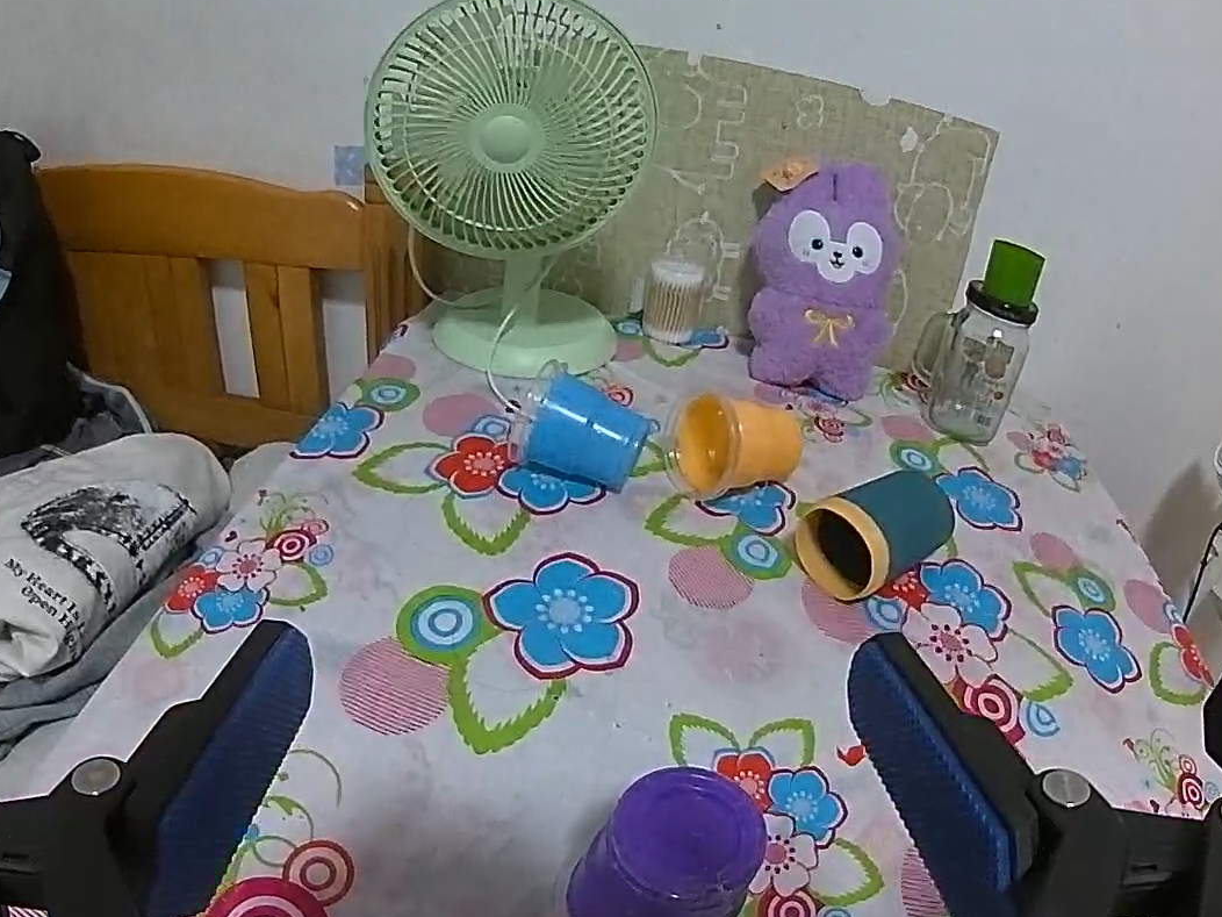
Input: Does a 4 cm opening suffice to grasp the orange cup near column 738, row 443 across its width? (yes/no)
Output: no
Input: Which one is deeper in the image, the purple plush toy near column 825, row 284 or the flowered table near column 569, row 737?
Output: the purple plush toy
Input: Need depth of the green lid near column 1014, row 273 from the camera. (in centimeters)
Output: 53.4 cm
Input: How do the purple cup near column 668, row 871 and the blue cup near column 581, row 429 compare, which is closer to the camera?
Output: the purple cup
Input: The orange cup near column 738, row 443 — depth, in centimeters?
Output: 45.8 cm
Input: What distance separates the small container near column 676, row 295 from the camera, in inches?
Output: 27.2 in
